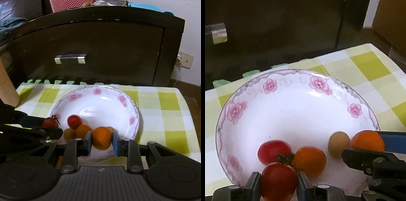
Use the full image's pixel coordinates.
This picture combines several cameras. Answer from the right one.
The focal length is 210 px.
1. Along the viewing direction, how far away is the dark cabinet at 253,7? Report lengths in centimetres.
about 25.0 centimetres
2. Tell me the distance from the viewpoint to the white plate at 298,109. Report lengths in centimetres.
about 27.5 centimetres
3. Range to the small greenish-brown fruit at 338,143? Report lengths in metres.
about 0.225 metres
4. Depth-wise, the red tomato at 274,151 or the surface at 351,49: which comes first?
the red tomato at 274,151
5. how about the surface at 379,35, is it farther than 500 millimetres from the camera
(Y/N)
Y
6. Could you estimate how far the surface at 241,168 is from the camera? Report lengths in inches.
about 8.0 inches
